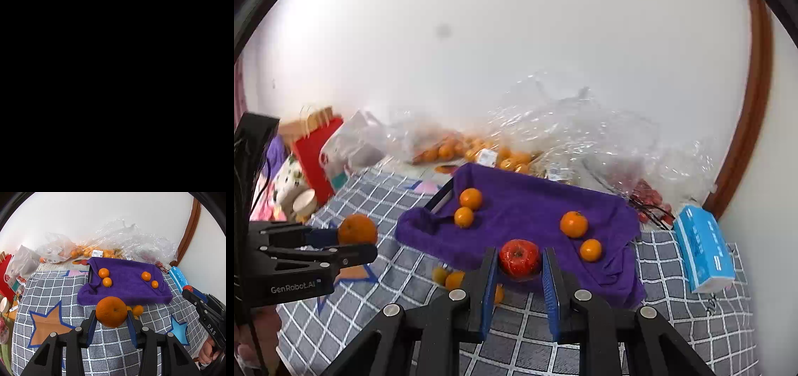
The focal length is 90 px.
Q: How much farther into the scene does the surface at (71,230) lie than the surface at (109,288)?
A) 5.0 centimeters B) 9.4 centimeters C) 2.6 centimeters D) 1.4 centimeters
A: A
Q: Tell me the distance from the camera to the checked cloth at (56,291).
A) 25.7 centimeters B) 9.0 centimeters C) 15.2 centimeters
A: A
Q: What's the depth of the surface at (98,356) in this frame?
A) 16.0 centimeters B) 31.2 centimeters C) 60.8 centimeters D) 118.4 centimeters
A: A
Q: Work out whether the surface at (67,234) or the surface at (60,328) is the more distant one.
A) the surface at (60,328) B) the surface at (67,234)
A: B
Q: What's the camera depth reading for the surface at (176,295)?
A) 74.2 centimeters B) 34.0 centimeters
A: B
